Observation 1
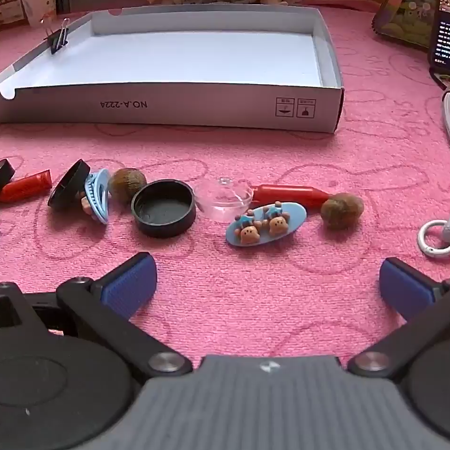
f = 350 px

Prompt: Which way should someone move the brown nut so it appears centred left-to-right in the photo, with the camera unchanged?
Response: left

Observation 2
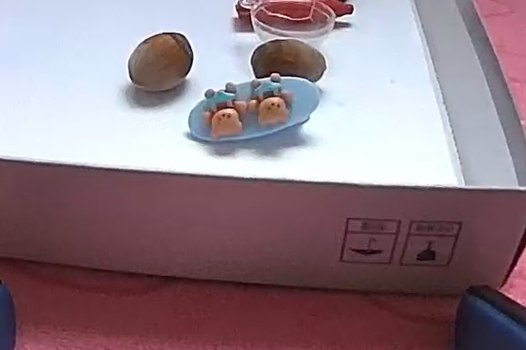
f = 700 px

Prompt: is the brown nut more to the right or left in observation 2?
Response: left

